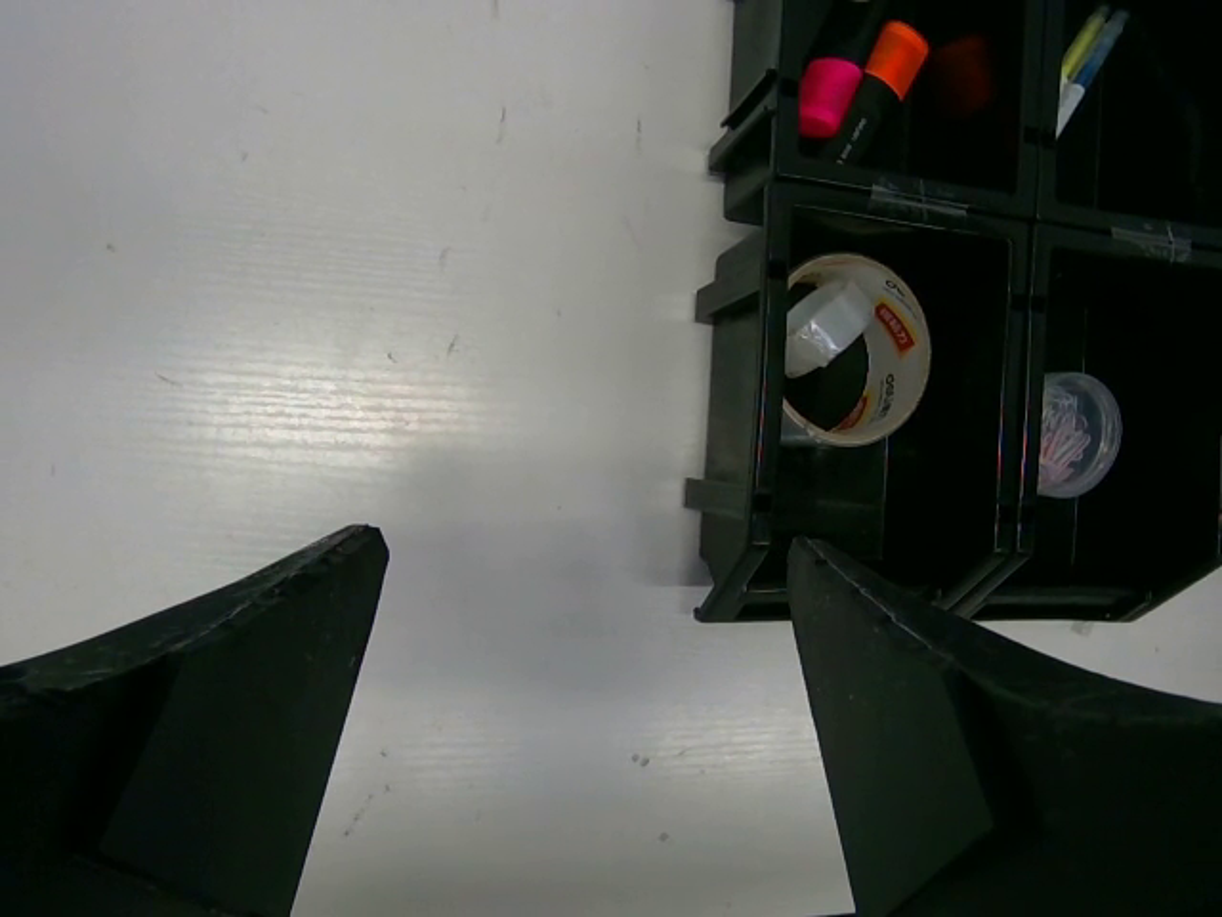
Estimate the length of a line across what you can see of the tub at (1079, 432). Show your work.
Real span ≈ 5.8 cm
Edges: (1077, 496), (1085, 372)
Apparent span = √((1085 − 1077)² + (496 − 372)²) = 124 px
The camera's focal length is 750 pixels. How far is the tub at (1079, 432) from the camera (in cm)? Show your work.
Distance = focal length × real span ÷ apparent span = 750 × 5.8 ÷ 124 = 35.1 cm
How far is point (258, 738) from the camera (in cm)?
10.0
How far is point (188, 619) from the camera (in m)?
0.096
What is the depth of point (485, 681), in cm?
33.8
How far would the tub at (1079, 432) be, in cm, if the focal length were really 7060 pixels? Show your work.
Distance = focal length × real span ÷ apparent span = 7060 × 5.8 ÷ 124 = 330.2 cm
